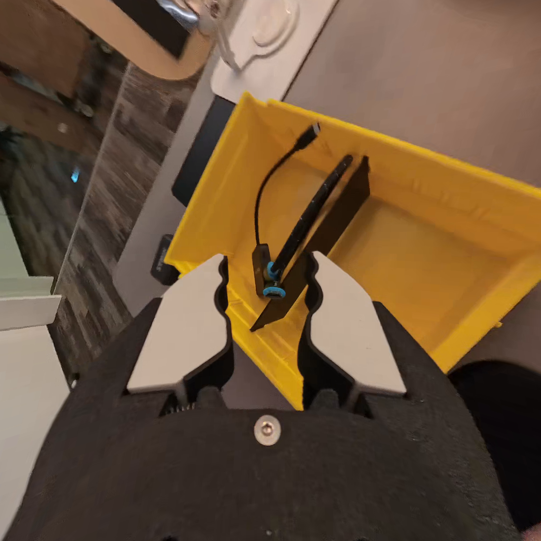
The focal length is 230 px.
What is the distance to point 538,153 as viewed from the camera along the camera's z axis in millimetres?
196

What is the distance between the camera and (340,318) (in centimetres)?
8.3

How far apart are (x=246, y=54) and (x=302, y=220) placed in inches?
13.56

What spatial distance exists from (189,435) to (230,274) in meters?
0.289

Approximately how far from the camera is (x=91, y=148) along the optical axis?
7.561 feet

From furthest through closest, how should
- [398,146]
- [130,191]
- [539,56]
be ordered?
[130,191] > [539,56] > [398,146]

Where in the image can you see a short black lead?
(263, 187)

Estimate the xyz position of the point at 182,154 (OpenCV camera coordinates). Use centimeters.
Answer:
(-17.0, -22.4, 43.8)

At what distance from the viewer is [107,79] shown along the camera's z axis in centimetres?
217.2

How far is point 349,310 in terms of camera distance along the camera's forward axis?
3.44 inches

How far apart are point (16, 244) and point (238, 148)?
475.2 centimetres

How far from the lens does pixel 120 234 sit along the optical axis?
6.363 ft

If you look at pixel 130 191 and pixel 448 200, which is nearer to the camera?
pixel 448 200

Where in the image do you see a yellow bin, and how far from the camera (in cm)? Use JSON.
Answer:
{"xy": [424, 263], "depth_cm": 23.3}

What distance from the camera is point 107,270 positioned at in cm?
203.9

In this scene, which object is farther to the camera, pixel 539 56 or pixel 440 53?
pixel 440 53

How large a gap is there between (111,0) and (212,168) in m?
0.144

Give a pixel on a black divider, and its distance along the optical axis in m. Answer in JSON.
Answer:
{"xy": [342, 228], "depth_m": 0.258}

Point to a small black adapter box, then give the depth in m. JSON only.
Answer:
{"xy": [260, 260], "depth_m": 0.273}

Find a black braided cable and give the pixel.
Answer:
(316, 204)

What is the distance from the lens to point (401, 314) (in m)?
0.242

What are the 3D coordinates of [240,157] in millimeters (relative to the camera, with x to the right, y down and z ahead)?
(-36, -134, 269)
